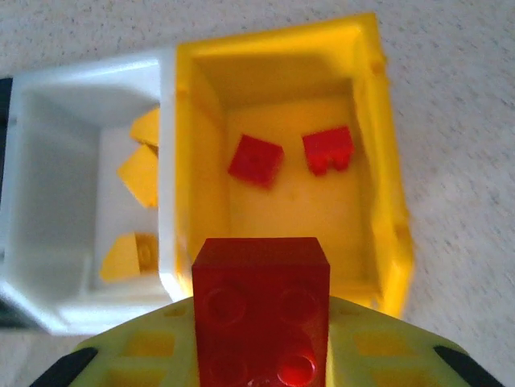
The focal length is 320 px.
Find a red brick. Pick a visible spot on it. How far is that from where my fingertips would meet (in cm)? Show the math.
Where the fingertips would meet: pixel (263, 313), depth ≈ 9.3 cm
Red brick: pixel (261, 310), depth ≈ 7.2 cm
Ahead = object depth − fingertip depth = 7.2 − 9.3 = -2.1 cm
Right of the fingertips ≈ -0.1 cm
Down from the fingertips ≈ -0.9 cm
Total distance = √(ahead² + right² + down²) = √((-2.1)² + (-0.1)² + (-0.9)²) = 2.3 cm
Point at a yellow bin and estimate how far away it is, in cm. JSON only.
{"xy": [392, 218], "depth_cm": 15.5}
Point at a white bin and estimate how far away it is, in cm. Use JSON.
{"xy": [48, 161], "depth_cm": 22.4}
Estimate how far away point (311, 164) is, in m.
0.217
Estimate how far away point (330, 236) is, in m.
0.230
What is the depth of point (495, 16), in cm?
23.7
